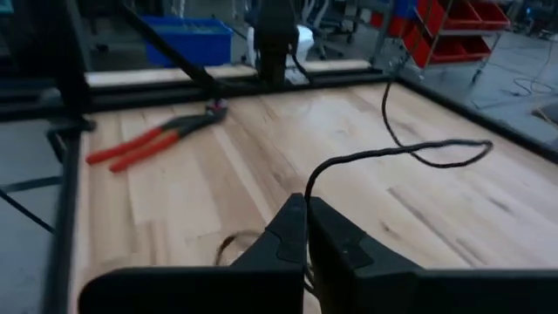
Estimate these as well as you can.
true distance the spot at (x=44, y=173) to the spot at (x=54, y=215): 1.43 metres
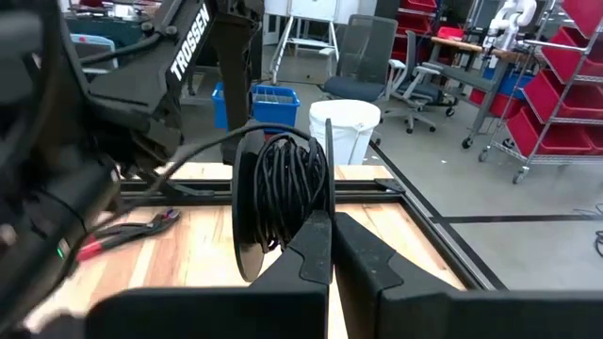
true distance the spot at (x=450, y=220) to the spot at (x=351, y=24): 2.05 metres
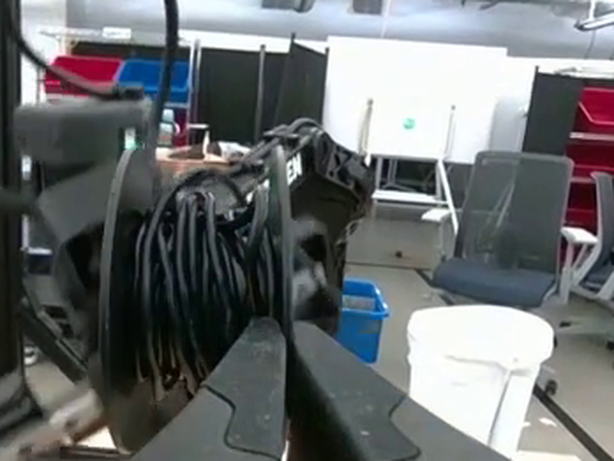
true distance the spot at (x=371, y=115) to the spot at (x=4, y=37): 4.62 metres
